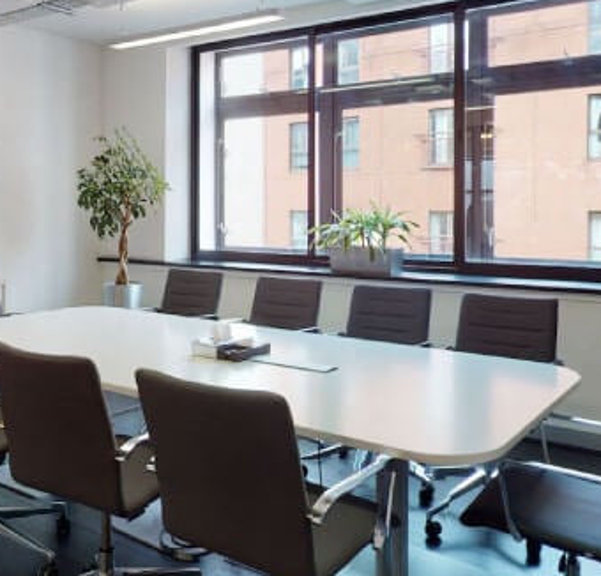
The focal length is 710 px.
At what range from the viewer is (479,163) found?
4.83 m

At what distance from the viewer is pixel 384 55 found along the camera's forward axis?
528 centimetres

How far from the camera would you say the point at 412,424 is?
81.6 inches

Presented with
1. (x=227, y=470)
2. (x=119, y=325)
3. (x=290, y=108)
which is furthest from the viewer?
(x=290, y=108)

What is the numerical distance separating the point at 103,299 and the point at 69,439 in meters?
4.36

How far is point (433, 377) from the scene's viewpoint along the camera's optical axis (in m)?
2.66

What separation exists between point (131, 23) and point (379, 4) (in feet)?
6.87

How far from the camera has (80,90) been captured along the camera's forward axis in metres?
6.31

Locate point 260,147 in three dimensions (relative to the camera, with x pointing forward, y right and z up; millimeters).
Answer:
(6068, -340, 1216)

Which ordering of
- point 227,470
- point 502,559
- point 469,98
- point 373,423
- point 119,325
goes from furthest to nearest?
point 469,98, point 119,325, point 502,559, point 373,423, point 227,470

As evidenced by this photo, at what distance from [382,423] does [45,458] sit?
1063mm

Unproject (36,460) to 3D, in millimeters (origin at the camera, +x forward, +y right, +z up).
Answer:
(2267, -837, -545)

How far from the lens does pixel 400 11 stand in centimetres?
505

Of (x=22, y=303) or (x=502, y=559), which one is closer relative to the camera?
(x=502, y=559)

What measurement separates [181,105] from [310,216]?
164cm

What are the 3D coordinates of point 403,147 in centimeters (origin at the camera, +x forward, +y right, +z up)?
(518, 77, 104)

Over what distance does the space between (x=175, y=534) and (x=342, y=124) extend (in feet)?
13.6

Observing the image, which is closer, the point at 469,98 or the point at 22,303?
the point at 469,98

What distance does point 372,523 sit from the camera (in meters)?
2.06

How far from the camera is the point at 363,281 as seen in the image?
16.3 ft

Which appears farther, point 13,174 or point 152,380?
point 13,174

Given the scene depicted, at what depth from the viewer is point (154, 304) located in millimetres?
6310

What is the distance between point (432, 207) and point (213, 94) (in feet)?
8.15
